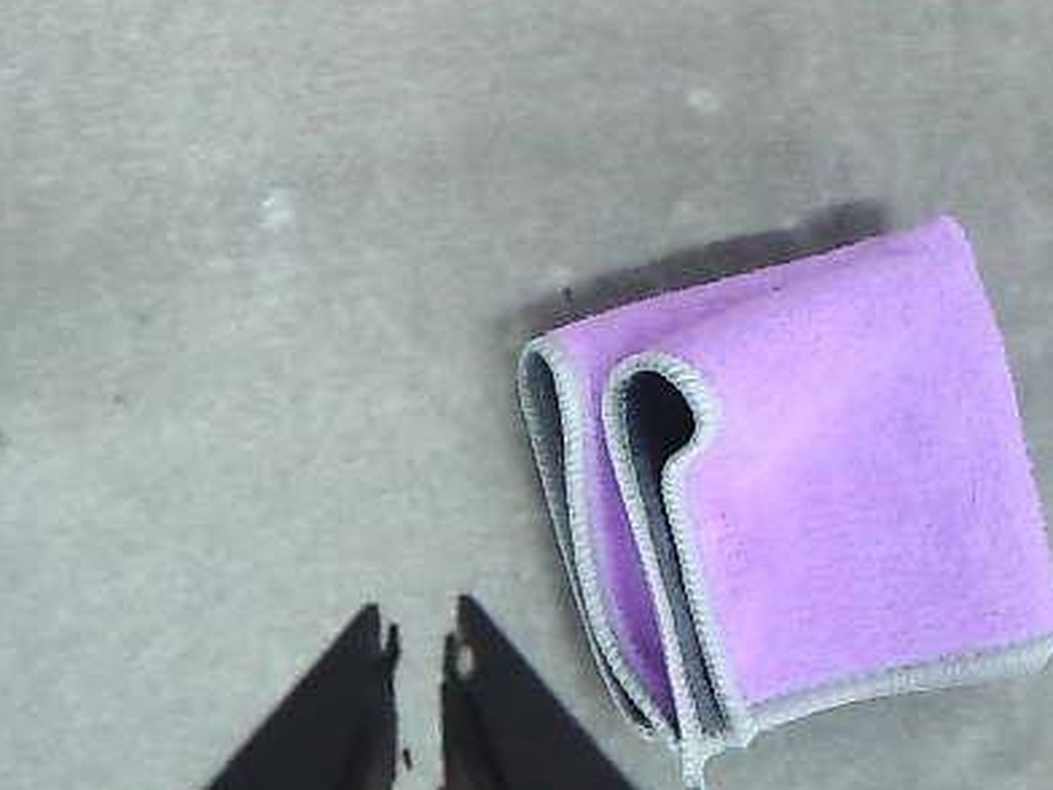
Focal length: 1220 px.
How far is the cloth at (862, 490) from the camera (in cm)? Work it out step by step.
Actual size ≈ 12.7 cm
Opposite edges: (573, 579), (1022, 441)
Size in pixels = √((1022 − 573)² + (579 − 441)²) = 470 px
Depth = focal length × actual size ÷ size in pixels = 1220 × 12.7 ÷ 470 = 33.0 cm
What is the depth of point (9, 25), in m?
0.298
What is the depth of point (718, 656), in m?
0.305
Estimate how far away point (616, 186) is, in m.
0.338
